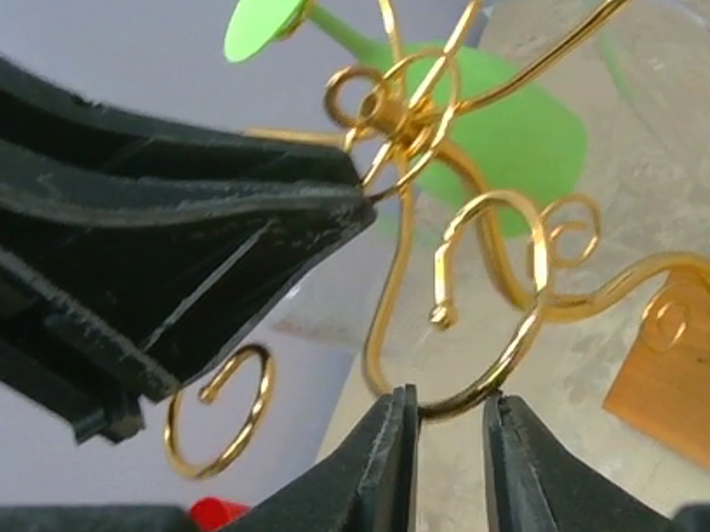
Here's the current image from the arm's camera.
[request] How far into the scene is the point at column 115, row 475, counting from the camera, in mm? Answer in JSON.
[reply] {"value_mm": 676}
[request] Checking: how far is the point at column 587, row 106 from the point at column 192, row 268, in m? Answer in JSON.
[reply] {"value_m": 0.520}
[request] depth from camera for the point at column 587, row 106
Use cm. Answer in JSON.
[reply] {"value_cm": 64.7}
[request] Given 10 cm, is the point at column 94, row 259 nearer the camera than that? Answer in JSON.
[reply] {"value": false}
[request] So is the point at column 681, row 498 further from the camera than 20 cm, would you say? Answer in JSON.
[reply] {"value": true}
